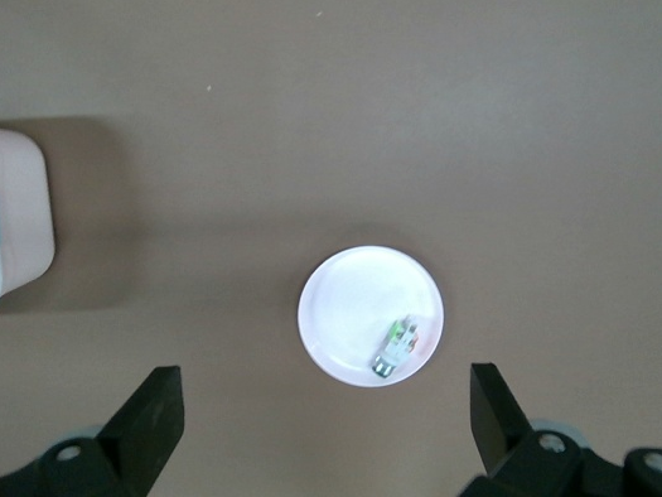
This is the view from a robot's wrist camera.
- Is the object seen at x=353, y=314's width under 0.5 metres? Yes or no?
- Yes
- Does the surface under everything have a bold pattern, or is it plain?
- It is a plain greyish-beige surface with just a couple of tiny pale specks.
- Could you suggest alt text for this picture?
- A small clear item with a silvery end rests on a round white plate, with dark gripper fingers at the bottom corners.
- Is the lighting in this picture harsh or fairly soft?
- The lighting is fairly soft, with blurry-edged shadows on the surface.
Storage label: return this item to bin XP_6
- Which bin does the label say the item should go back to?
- Bin XP_6
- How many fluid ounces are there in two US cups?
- 16 fluid ounces
